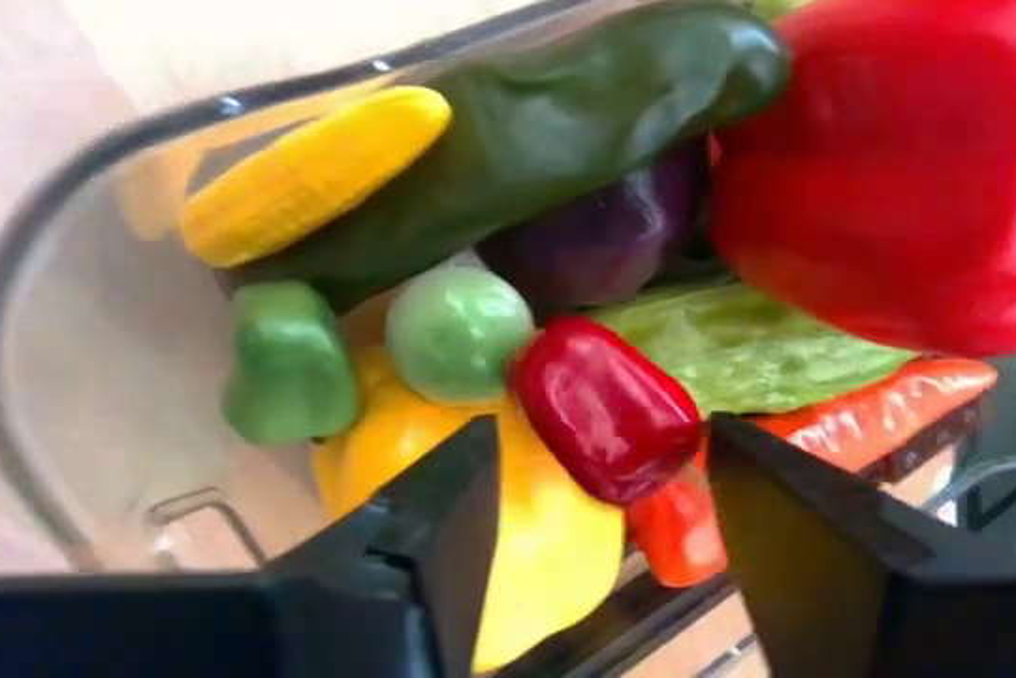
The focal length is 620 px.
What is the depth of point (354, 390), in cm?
12.5
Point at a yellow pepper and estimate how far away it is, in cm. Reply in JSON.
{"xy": [546, 528], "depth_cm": 14.0}
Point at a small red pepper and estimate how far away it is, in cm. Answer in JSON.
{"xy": [601, 407], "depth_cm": 11.3}
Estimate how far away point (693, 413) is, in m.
0.115
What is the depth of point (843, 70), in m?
0.109
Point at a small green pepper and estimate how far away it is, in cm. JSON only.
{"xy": [290, 358], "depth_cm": 11.3}
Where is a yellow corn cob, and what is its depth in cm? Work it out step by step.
Location: (311, 170)
Endpoints: (292, 131), (341, 215)
Apparent size = √((341 − 292)² + (215 − 131)²) = 97 px
True size ≈ 1.7 cm
Depth = focal length × true size / apparent size = 620 × 1.7 / 97 = 10.9 cm
